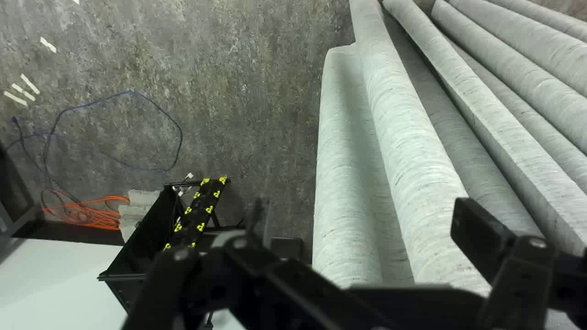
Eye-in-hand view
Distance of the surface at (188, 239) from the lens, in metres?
The depth is 1.50 metres.
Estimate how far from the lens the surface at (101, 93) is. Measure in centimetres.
It's roughly 173 centimetres from the lens.
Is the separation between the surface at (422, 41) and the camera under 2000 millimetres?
Yes
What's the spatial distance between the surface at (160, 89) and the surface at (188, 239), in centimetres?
Somewhere around 75 centimetres.
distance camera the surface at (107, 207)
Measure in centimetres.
Approximately 216 centimetres.
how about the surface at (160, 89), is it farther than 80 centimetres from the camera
Yes
